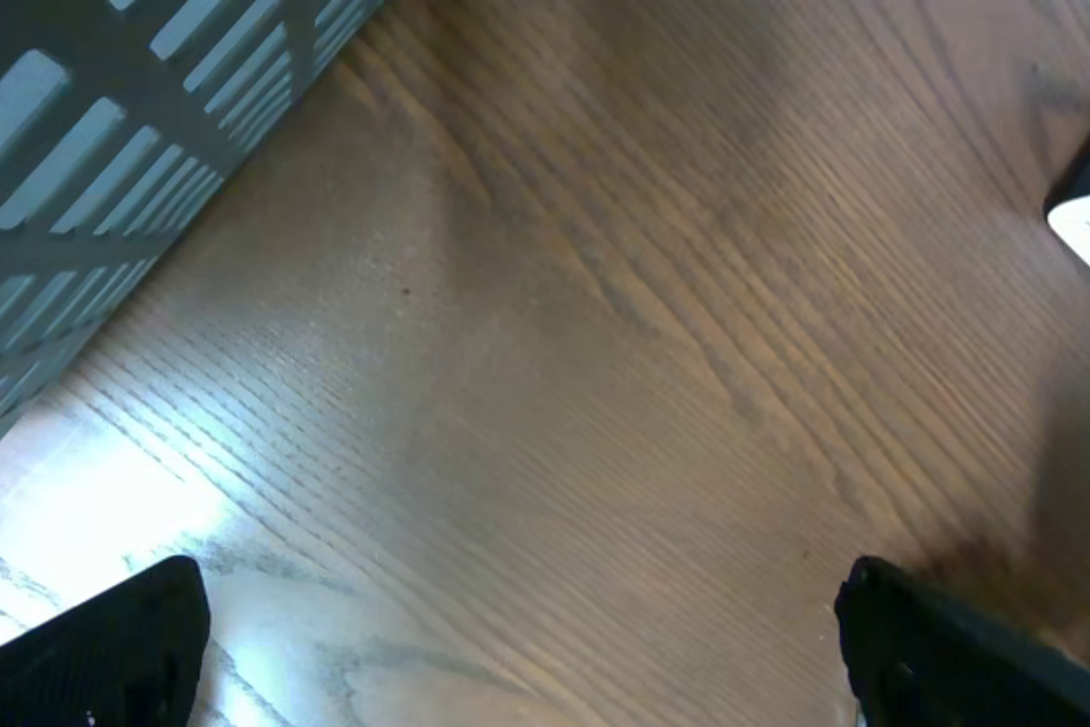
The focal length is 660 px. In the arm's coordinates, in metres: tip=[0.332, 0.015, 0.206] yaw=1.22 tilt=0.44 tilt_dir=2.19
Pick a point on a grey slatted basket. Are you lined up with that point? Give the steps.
Grey slatted basket: at (71, 114)
Going straight down, the gripper lands at: (395, 393)
Offset right in the image ≈ -0.068 m
Offset up in the image ≈ 0.074 m
Image right, in the arm's axes = (cos(yaw), sin(yaw)) = (cos(1.22), sin(1.22)) = (0.344, 0.939)
Image up, in the arm's axes = (-sin(yaw), cos(yaw)) = (-0.939, 0.344)
Move = offset right · image right + offset up · image up = -0.068 · (0.344, 0.939) + 0.074 · (-0.939, 0.344) = (-0.093, -0.038) m
New position = tip + move = (0.332, 0.015) + (-0.093, -0.038) = (0.239, -0.023) m
Length of the move = √((-0.093)² + (-0.038)²) = 0.100 m
Lined up (within 0.02 m)? 0.100 ≥ 0.02, so no
